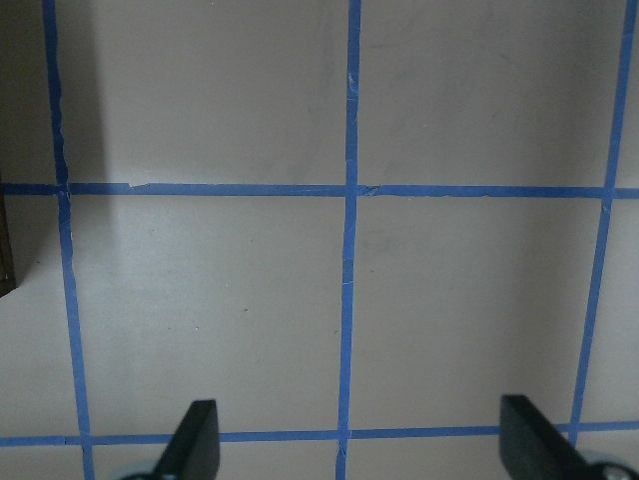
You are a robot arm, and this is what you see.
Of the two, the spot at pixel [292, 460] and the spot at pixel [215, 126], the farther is the spot at pixel [292, 460].
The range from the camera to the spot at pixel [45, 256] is 409 millimeters.
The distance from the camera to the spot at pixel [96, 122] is 389 millimeters.
